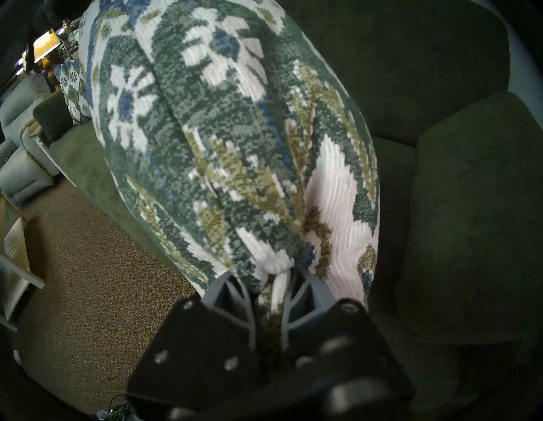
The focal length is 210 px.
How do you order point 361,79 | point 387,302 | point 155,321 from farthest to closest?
1. point 155,321
2. point 361,79
3. point 387,302

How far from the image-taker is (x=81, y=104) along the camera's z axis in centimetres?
91.7

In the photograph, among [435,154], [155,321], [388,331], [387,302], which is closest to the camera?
[388,331]

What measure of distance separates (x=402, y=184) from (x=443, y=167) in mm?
137

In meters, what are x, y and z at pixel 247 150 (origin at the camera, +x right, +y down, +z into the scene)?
(-0.008, -0.022, 0.079)

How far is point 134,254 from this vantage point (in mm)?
1061

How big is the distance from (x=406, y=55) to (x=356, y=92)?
6.06 inches

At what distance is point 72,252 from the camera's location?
1.123 m

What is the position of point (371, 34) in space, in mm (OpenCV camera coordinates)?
(258, -434, 429)

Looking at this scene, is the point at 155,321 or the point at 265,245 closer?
the point at 265,245

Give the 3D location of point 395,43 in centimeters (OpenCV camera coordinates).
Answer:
(30.9, -39.9, 40.9)

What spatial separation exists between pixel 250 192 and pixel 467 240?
26.5 cm

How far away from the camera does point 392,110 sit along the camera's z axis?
49.2 cm

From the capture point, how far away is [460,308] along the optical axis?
0.174 m

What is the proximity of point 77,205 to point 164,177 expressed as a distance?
194.8 cm

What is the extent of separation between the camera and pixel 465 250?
0.636 ft

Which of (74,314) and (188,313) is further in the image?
(74,314)

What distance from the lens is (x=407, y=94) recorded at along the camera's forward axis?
0.450 metres

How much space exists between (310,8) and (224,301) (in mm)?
719

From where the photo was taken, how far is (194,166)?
0.083m

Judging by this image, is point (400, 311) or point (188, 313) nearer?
point (188, 313)

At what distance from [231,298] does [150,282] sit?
3.550 ft

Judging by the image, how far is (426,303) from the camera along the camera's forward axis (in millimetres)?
208
